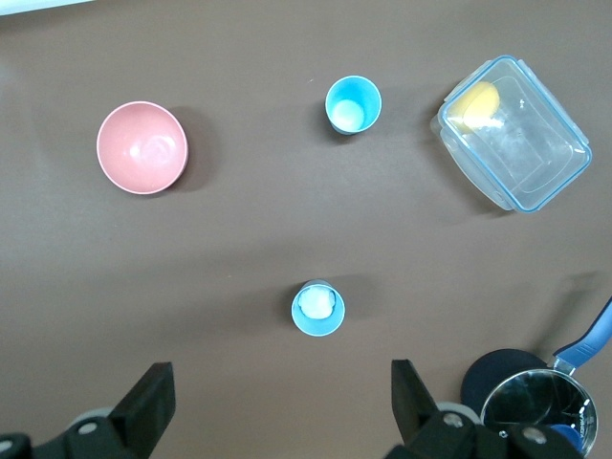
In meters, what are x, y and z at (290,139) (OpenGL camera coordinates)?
(-0.029, 0.145, -0.586)

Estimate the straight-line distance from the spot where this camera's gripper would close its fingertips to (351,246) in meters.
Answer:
0.447

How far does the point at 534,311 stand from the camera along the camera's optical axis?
61.1 centimetres

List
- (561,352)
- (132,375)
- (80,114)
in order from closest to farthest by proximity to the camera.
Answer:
(561,352) → (80,114) → (132,375)

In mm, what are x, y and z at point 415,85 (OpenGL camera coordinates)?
(168, 228, -577)

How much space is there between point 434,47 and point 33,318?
787 millimetres

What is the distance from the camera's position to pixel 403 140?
0.585m

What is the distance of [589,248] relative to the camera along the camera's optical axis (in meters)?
0.600

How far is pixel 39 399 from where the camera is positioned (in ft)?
2.053

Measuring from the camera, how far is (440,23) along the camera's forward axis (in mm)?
568

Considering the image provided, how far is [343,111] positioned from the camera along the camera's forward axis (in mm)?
573

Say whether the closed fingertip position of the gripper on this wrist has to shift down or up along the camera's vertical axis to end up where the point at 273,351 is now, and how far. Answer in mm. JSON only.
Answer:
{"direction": "down", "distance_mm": 142}

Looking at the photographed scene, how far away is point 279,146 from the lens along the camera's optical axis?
0.587 m

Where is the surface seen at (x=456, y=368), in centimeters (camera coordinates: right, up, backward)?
(25.0, -23.3, -62.1)

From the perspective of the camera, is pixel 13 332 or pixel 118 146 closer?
pixel 118 146

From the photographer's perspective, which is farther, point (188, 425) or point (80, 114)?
point (188, 425)

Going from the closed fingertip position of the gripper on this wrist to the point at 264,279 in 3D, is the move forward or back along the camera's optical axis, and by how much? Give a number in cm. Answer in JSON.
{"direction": "forward", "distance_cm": 44.3}

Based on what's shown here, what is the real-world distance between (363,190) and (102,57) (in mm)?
461

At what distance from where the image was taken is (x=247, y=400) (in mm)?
626

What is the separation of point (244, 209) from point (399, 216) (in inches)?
9.83

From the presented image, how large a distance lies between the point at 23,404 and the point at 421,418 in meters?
0.769

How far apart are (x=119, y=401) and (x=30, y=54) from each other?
58.1 centimetres

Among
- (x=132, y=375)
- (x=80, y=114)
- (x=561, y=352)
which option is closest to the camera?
(x=561, y=352)

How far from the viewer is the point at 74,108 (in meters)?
0.583

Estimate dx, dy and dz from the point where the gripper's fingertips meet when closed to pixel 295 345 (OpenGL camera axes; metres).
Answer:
(-0.011, -0.132, -0.454)

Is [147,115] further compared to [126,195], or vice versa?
[126,195]

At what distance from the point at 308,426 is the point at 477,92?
1.952 ft
